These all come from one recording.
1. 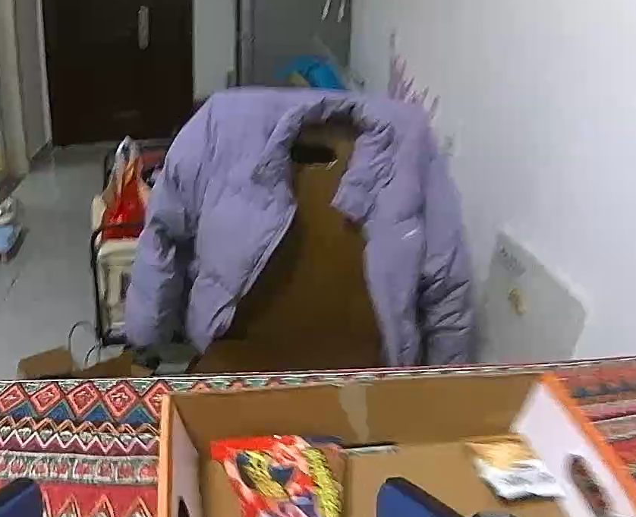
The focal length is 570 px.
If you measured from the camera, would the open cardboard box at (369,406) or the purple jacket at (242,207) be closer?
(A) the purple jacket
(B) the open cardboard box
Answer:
(B)
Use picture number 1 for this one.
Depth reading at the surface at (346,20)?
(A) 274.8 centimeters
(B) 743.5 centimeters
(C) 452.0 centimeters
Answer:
(A)
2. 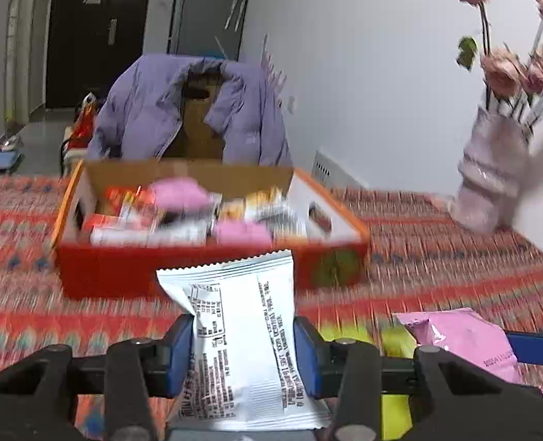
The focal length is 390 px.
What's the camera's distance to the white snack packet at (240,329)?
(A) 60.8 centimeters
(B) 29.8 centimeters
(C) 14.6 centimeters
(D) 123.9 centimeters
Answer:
(C)
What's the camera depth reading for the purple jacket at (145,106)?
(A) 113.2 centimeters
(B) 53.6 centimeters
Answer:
(A)
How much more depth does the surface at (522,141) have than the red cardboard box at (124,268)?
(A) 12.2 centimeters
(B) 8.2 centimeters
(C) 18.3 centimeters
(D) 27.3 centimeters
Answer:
(D)
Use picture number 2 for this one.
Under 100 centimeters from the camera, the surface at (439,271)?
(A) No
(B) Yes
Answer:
(B)
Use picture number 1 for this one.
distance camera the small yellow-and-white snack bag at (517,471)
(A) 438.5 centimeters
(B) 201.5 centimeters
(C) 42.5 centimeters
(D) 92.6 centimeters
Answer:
(C)
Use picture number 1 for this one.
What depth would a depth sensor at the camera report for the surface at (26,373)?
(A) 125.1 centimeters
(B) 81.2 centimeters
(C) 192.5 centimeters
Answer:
(A)
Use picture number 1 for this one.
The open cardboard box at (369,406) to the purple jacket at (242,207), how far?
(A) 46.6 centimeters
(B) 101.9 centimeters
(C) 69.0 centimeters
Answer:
(C)
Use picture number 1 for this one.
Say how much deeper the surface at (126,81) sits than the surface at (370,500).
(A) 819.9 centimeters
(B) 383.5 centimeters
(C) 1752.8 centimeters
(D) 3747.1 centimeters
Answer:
(B)
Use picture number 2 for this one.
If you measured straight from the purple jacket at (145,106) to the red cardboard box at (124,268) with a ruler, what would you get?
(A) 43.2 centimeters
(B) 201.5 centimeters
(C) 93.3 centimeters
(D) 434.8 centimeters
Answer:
(C)
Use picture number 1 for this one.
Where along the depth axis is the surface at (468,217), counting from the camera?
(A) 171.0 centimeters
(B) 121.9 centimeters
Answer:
(A)
